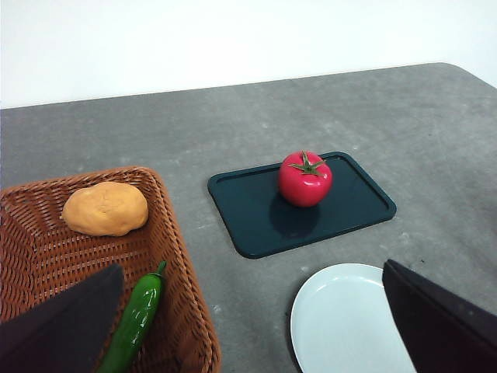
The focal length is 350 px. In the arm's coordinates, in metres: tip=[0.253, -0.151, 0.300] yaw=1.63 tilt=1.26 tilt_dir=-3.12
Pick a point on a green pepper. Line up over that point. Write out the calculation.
Green pepper: pixel (137, 318)
Where the gripper would land: below the image
Gap right in the image ≈ -0.092 m
Gap up in the image ≈ 0.114 m
Image right, in the arm's axes = (cos(yaw), sin(yaw)) = (cos(1.63), sin(1.63)) = (-0.059, 0.998)
Image up, in the arm's axes = (-sin(yaw), cos(yaw)) = (-0.998, -0.059)
Move = gap right × image right + gap up × image up = -0.092 × (-0.059, 0.998) + 0.114 × (-0.998, -0.059) = (-0.108, -0.099) m
Target = tip + move = (0.253, -0.151) + (-0.108, -0.099) = (0.145, -0.250) m
Length of the move = √((-0.108)² + (-0.099)²) = 0.147 m
Lined up to begin with (within 0.02 m)? 0.147 ≥ 0.02, so no
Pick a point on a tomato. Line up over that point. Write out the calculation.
Tomato: pixel (304, 177)
Where the gripper would land: below the image
Gap right in the image ≈ 0.091 m
Gap up in the image ≈ 0.319 m
Image right, in the arm's axes = (cos(yaw), sin(yaw)) = (cos(1.63), sin(1.63)) = (-0.059, 0.998)
Image up, in the arm's axes = (-sin(yaw), cos(yaw)) = (-0.998, -0.059)
Move = gap right × image right + gap up × image up = 0.091 × (-0.059, 0.998) + 0.319 × (-0.998, -0.059) = (-0.324, 0.072) m
Target = tip + move = (0.253, -0.151) + (-0.324, 0.072) = (-0.071, -0.079) m
Length of the move = √((-0.324)² + 0.072²) = 0.332 m
Lined up to begin with (within 0.02 m)? 0.332 ≥ 0.02, so no
